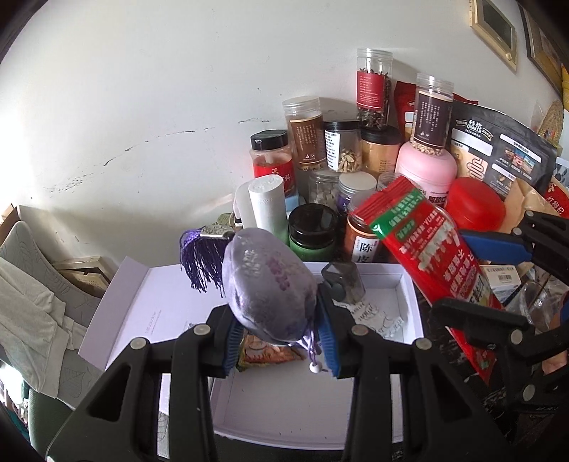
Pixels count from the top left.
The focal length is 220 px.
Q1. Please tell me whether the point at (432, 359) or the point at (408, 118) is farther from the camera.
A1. the point at (408, 118)

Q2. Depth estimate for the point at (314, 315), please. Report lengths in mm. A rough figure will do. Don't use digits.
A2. ninety-six millimetres

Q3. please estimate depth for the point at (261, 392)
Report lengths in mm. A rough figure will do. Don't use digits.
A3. two hundred nine millimetres

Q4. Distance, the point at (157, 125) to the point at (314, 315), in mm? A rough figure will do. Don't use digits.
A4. four hundred three millimetres

